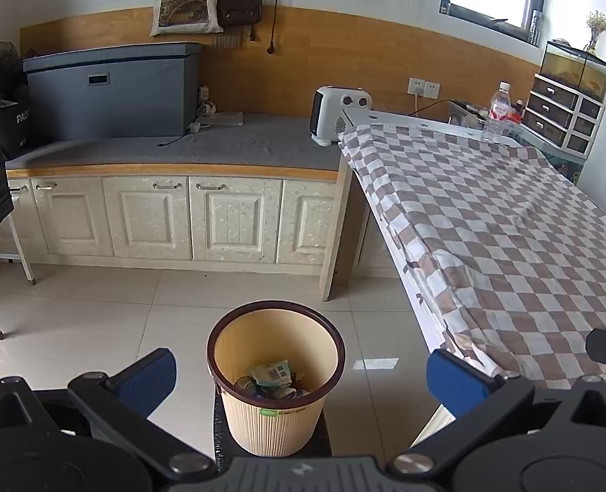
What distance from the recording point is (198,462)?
60mm

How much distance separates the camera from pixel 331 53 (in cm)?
160.8

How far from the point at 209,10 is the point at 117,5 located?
1.574 feet

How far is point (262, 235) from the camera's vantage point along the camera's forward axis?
148.3 cm

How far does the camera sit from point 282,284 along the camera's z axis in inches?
61.30

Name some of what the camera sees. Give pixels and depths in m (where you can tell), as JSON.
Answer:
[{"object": "beige bin", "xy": [276, 373], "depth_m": 0.751}, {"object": "water bottle", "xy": [497, 112]}, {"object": "desk", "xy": [480, 218], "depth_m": 0.637}]

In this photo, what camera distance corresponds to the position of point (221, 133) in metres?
1.465

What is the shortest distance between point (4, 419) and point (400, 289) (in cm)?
161.9

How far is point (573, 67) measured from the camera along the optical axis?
4.034 feet

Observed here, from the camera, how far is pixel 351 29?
1.547 metres

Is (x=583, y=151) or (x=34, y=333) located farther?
(x=583, y=151)

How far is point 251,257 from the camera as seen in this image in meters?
1.537

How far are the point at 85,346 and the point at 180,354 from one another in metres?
0.360

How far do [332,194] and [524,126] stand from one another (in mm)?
1054

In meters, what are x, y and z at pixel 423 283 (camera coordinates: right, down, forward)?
(0.161, 0.049, 0.491)

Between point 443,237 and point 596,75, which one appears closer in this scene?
point 443,237

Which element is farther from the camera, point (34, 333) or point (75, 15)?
point (75, 15)

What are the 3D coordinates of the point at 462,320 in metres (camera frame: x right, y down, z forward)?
(0.184, 0.084, 0.405)
